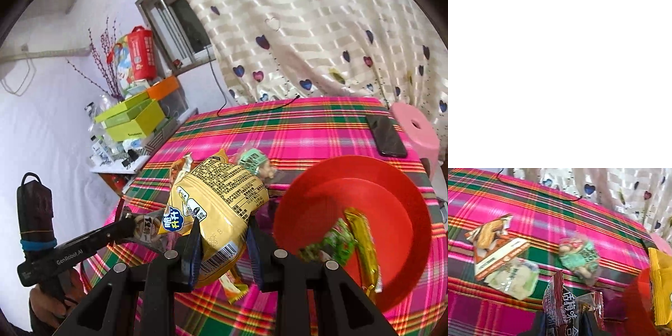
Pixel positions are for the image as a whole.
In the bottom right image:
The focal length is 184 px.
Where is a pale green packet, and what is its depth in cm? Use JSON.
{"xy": [516, 275], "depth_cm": 24.9}
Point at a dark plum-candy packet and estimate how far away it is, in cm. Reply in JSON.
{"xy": [567, 322], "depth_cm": 10.3}
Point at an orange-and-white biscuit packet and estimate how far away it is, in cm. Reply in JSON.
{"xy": [495, 246], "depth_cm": 24.1}
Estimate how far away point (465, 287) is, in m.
0.224
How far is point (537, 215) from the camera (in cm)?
42.3
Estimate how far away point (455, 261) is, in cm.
24.3
